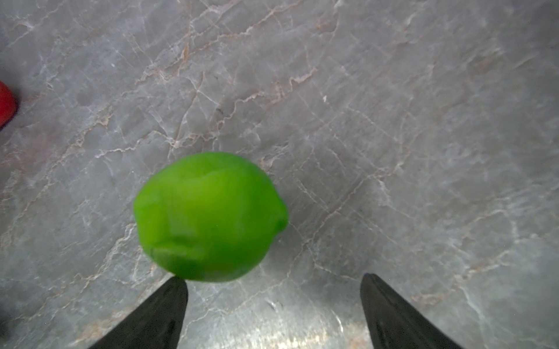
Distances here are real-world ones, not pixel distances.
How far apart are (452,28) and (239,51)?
0.116 meters

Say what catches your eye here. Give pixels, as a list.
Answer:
- lime (208, 216)

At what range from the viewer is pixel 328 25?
0.366 feet

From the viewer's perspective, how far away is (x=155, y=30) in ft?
0.420

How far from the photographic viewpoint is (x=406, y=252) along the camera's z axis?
10.3 cm

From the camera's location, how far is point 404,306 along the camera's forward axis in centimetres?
7.1

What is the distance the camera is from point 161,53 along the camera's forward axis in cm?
12.7

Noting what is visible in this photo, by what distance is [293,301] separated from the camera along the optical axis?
0.364 feet

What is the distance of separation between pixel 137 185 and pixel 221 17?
0.113 metres

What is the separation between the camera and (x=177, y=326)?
88 millimetres

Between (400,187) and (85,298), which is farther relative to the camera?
(85,298)

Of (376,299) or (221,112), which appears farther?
(221,112)

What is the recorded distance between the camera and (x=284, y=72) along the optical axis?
11.5cm

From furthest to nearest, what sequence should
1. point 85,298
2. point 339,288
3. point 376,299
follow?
point 85,298, point 339,288, point 376,299

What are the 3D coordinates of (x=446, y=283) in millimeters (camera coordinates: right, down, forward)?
(89, 53, 100)

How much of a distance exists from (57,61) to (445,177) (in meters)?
0.258

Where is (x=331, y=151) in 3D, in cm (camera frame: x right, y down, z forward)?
(3.2, -1.1, 11.0)
